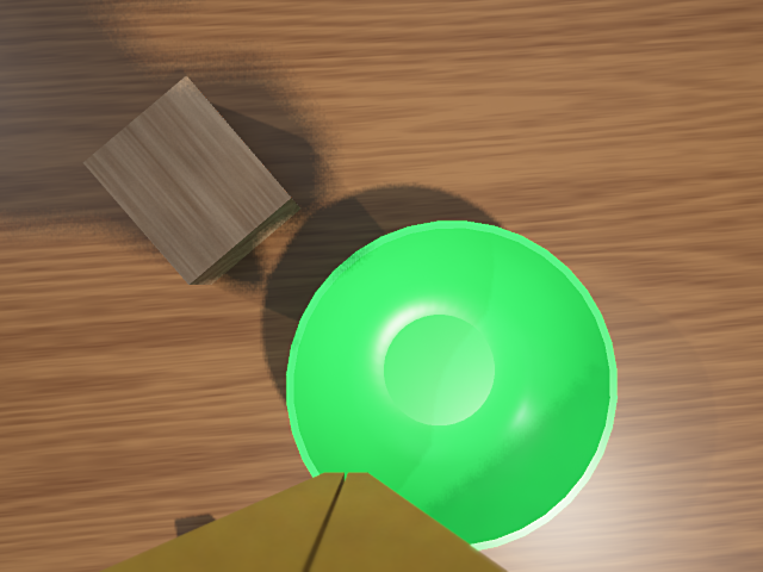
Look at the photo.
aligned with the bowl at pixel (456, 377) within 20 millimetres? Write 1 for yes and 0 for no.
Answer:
0
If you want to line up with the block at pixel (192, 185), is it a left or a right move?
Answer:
Left.
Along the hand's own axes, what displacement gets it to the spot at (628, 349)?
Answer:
Right: 133 millimetres; up: 24 millimetres; forward: 120 millimetres.
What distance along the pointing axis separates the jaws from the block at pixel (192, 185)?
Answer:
80 millimetres.
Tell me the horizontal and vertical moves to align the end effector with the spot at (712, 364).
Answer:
Right: 176 millimetres; up: 17 millimetres.
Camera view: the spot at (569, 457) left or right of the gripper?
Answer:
Right.
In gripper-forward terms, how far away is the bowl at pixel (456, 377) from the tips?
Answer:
114 millimetres.
